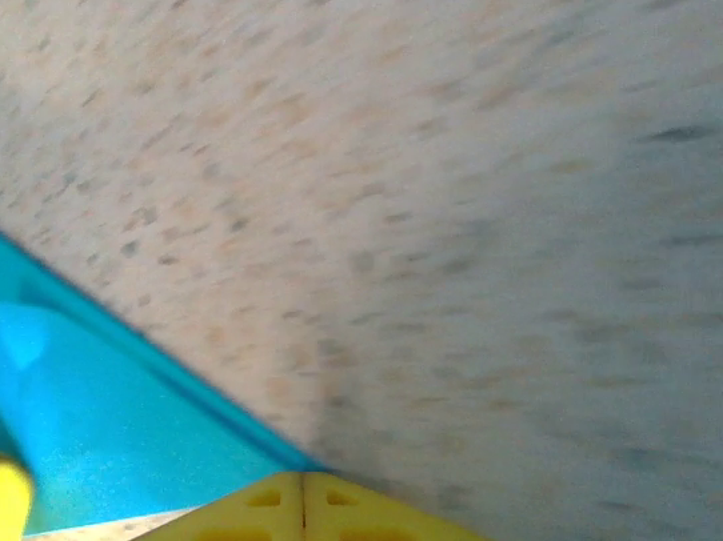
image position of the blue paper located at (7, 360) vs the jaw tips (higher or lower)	Higher
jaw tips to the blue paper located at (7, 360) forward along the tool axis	6.0 cm
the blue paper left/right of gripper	Left
